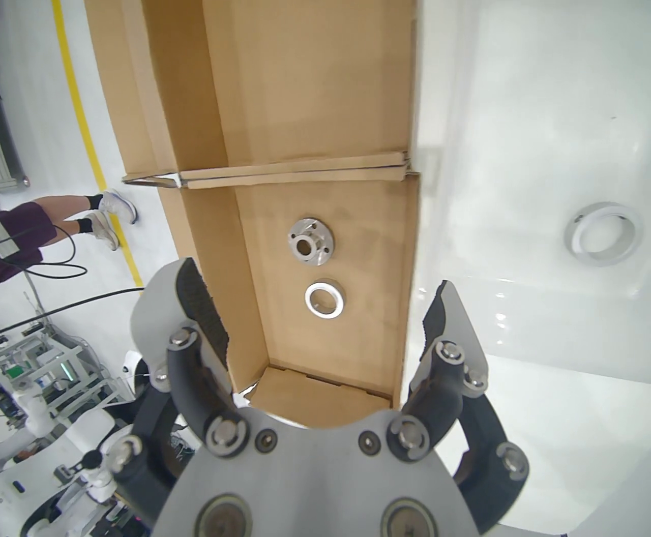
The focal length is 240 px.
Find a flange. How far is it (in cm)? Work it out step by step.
Location: (311, 241)
Endpoints: (302, 219), (321, 264)
Span in pixels = sqrt((321 - 302)**2 + (264 - 219)**2) = 49 px
Real span ~ 5.5 cm
Distance = focal length * real span / span in pixels = 240 * 5.5 / 49 = 26.9 cm
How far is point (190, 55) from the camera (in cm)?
22.5
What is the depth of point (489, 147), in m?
0.184
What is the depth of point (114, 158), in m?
1.315
